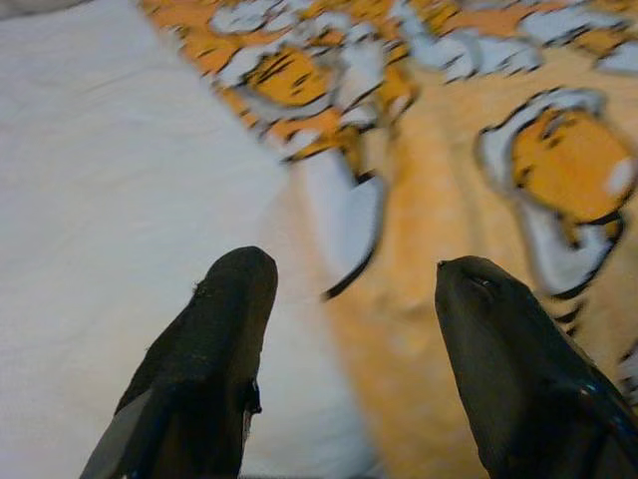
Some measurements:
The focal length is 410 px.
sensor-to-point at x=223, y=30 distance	693 millimeters
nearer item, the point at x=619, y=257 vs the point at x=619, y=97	the point at x=619, y=257
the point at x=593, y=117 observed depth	401 millimeters
